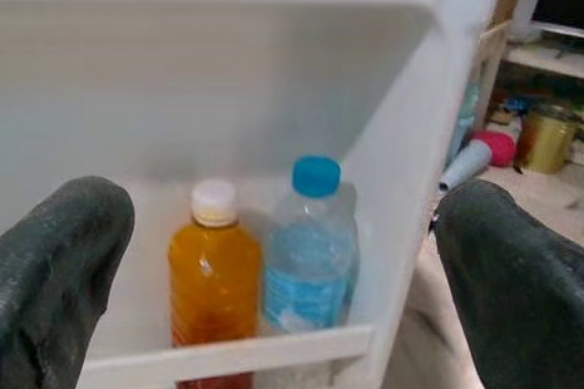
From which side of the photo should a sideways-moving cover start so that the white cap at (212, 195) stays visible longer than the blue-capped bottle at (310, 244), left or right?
right
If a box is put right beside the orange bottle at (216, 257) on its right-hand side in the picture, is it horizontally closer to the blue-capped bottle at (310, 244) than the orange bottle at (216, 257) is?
yes
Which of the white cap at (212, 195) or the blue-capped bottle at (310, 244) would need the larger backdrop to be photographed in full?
the blue-capped bottle
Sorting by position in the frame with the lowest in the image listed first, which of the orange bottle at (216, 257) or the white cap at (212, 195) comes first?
the orange bottle
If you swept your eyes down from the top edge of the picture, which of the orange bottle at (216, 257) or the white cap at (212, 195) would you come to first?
the white cap
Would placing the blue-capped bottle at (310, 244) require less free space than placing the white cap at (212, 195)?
no
